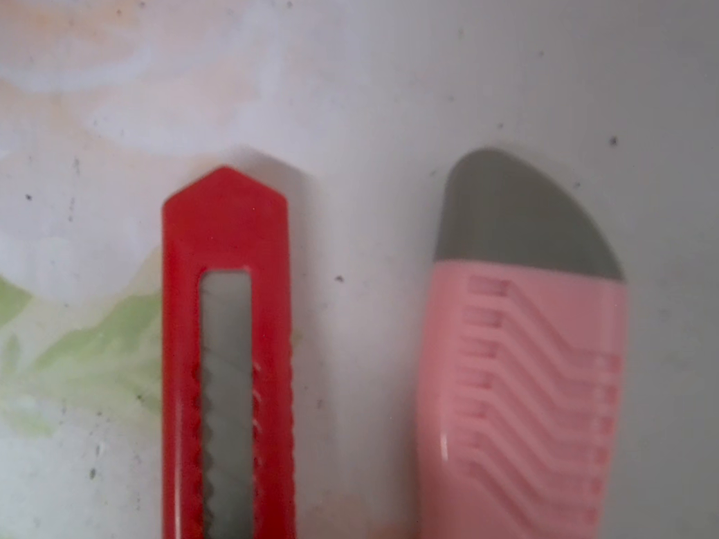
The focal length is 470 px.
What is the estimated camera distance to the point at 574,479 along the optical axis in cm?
9.2

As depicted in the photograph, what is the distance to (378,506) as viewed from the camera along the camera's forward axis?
0.320ft

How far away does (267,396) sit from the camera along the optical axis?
0.082 meters

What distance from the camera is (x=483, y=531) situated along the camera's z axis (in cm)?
8.8

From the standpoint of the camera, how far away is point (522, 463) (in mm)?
91

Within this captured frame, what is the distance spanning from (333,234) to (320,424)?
3.7 cm

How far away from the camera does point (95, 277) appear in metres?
0.088

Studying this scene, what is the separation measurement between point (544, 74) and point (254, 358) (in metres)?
0.082

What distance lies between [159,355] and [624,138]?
0.105 meters

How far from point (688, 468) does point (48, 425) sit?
135 mm

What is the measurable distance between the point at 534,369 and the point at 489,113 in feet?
0.166

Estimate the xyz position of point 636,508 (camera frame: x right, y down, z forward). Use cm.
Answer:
(5.5, 4.8, 11.2)

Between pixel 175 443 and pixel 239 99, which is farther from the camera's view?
pixel 239 99

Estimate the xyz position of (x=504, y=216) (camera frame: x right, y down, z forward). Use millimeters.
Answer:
(25, -8, 101)

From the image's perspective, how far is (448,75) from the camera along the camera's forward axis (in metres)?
0.112

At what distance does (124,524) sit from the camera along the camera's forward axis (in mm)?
83

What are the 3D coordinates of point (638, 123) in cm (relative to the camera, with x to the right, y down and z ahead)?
(5.4, -2.6, 12.1)

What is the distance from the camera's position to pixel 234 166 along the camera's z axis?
9.8 centimetres

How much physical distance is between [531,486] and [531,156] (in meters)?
0.062

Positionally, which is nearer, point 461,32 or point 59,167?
point 59,167

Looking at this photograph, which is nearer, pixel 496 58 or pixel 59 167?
pixel 59 167
